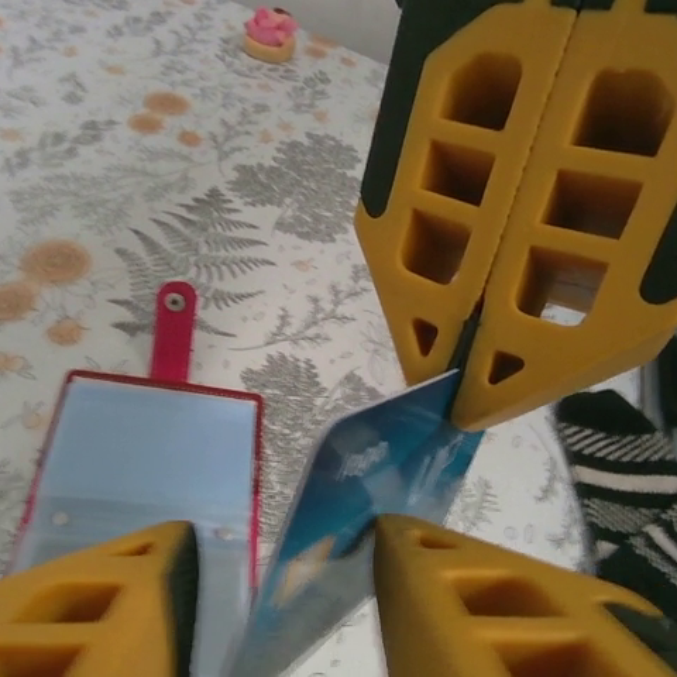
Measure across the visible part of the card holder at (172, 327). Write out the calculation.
Physical size ≈ 10.7 cm
Opposite edges: (46, 439), (259, 500)
Apparent size = √((259 - 46)² + (500 - 439)²) = 222 px
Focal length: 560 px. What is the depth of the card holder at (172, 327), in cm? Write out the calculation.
Depth = focal length × physical size / apparent size = 560 × 10.7 / 222 = 27.0 cm
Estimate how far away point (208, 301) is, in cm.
34.6
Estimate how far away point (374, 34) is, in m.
0.70
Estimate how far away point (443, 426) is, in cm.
9.3
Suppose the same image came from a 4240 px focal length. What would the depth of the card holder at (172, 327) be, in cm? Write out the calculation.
Depth = focal length × physical size / apparent size = 4240 × 10.7 / 222 = 204.4 cm
